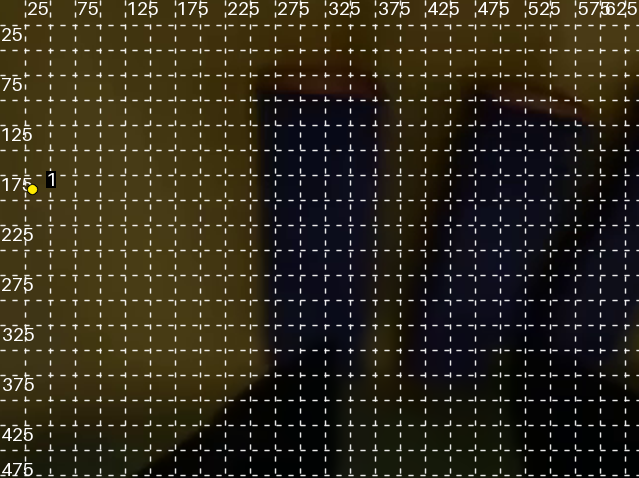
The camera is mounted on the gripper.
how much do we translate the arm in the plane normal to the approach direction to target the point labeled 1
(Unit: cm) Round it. 9 centimeters left; 2 centimeters up.
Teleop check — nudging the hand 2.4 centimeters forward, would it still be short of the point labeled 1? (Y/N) Y.
